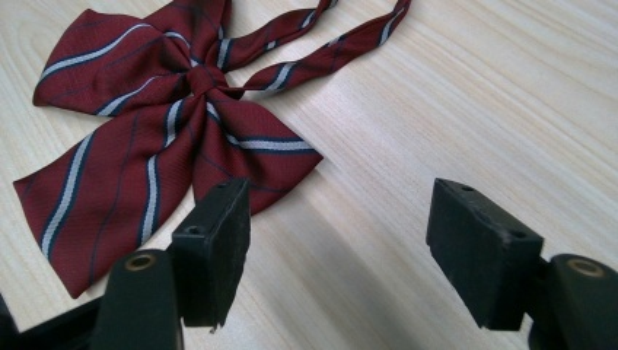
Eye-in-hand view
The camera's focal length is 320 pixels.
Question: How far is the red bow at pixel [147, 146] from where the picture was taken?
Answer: 14.1 cm

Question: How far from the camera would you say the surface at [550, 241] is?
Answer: 12.3 cm

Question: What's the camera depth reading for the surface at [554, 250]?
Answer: 12.2 cm

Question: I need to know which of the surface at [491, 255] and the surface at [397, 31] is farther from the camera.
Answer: The surface at [397, 31]

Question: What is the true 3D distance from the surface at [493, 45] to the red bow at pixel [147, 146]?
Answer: 17.0 cm

